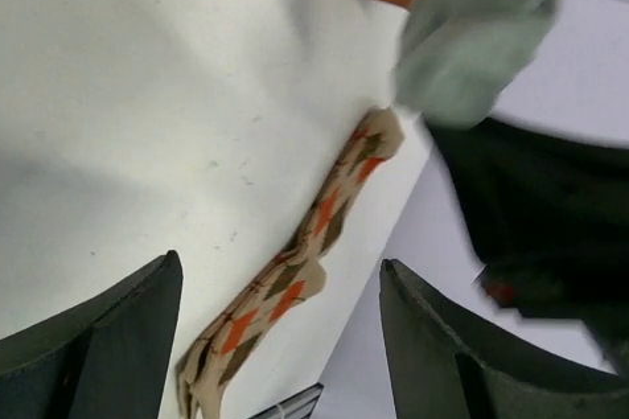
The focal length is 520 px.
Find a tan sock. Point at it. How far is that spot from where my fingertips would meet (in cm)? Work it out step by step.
Where the fingertips would meet: pixel (278, 267), depth ≈ 14.9 cm
Tan sock: pixel (294, 275), depth ≈ 41.6 cm
Forward = object depth − fingertip depth = 41.6 − 14.9 = 26.7 cm
Right of the fingertips ≈ 0.2 cm
Down from the fingertips ≈ 3.8 cm
Straight-line distance = √(forward² + right² + down²) = √(26.7² + 0.2² + 3.8²) = 27.0 cm
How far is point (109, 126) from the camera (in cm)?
19.7
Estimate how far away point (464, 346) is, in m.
0.084
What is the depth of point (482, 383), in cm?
6.6
